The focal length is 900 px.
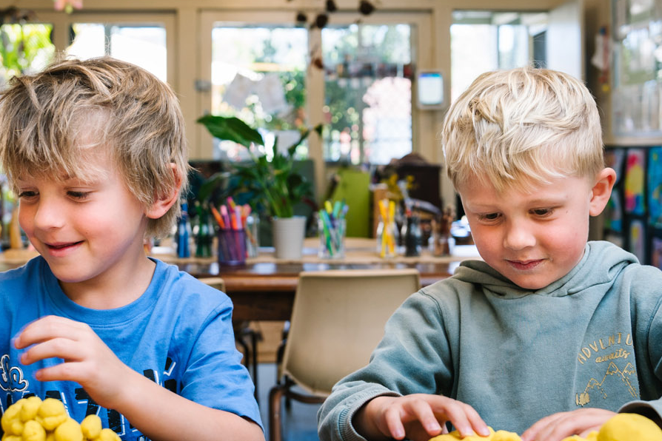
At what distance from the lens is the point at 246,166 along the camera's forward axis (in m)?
3.13

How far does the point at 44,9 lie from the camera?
764 cm

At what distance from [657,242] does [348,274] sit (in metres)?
4.45

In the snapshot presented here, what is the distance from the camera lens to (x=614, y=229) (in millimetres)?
6801

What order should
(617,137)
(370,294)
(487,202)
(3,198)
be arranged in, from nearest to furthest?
(487,202)
(370,294)
(3,198)
(617,137)

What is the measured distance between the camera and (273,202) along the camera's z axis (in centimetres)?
301

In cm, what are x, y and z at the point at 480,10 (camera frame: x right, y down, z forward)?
(126, -176, 773)

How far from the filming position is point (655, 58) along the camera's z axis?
6.07 meters

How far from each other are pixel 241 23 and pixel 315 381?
5840mm

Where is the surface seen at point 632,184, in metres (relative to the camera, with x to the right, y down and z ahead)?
(2.13, -0.25, 6.45)

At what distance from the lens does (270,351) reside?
4.19 meters

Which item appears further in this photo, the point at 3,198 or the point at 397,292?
the point at 3,198

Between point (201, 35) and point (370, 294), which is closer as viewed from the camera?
point (370, 294)

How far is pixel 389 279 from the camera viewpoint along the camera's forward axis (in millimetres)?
2298

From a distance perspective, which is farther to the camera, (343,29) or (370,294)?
(343,29)

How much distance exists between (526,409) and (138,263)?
0.51m

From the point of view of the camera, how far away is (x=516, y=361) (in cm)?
107

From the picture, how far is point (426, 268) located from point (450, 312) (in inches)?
59.0

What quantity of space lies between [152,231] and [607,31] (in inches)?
245

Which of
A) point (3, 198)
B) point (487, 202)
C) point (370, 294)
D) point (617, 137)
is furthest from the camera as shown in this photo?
point (617, 137)

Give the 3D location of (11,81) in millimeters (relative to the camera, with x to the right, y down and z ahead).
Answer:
(-404, -175, 1149)

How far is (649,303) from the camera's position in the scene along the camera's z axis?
106cm

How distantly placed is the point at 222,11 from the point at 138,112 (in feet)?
22.4
